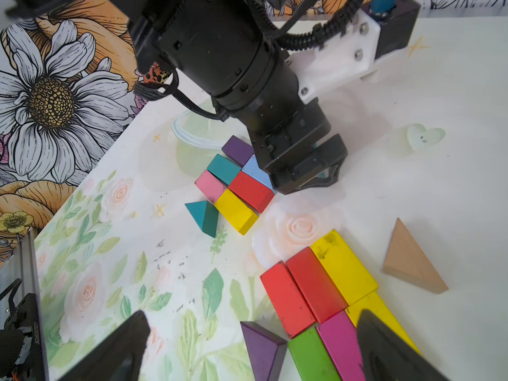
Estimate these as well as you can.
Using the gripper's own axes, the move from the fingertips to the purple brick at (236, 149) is 2.5cm to the left, 0.0cm up and 25.4cm forward.
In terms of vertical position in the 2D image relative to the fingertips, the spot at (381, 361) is further down.
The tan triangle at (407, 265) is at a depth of 16.8cm.
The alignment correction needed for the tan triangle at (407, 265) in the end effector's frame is 12.0cm to the right and 3.3cm down.
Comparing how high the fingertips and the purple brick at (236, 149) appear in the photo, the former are lower.
